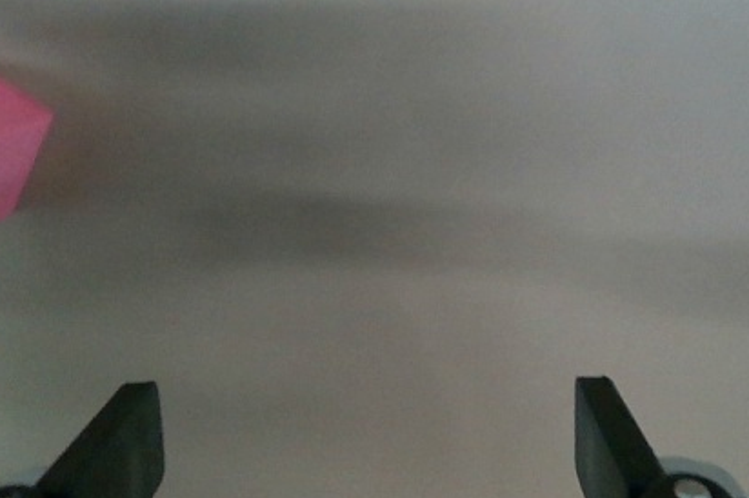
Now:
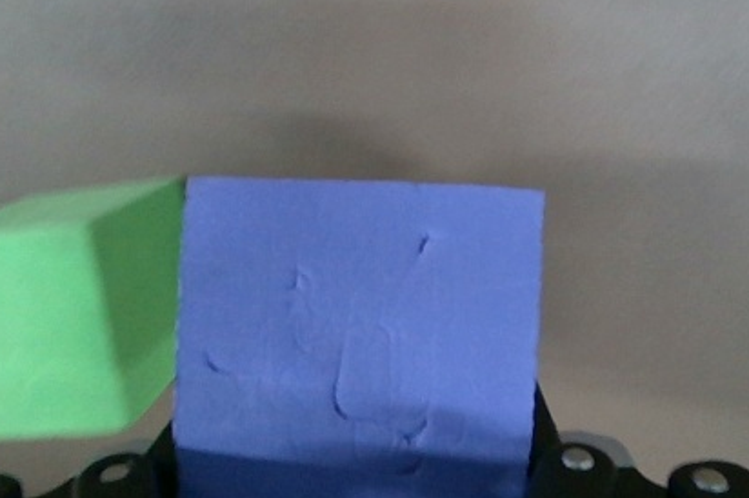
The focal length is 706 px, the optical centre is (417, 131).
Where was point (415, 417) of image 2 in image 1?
out of view
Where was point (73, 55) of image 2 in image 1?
out of view
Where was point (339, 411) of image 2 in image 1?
out of view
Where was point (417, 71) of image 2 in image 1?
out of view
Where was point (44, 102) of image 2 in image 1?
out of view
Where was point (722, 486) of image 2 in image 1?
on the gripper
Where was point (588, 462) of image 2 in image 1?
on the gripper
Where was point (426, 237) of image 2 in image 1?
out of view
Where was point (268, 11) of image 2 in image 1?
out of view
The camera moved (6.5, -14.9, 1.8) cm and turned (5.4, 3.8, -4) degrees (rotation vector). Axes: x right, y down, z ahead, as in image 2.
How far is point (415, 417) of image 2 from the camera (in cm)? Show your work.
In image 1: out of view, so can't triangulate
Estimated depth ~ 11.5 cm
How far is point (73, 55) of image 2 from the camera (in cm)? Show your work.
In image 1: out of view, so can't triangulate
Estimated depth ~ 24.7 cm
